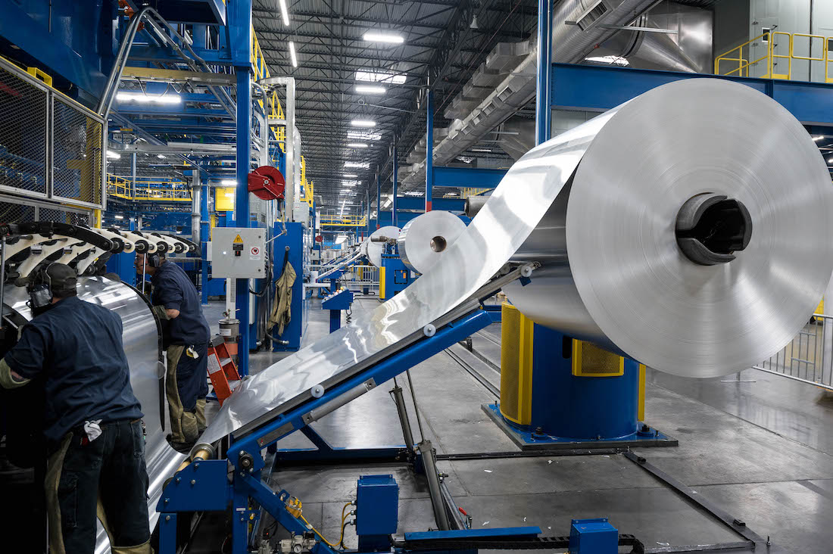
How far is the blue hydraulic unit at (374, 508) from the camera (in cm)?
239.5
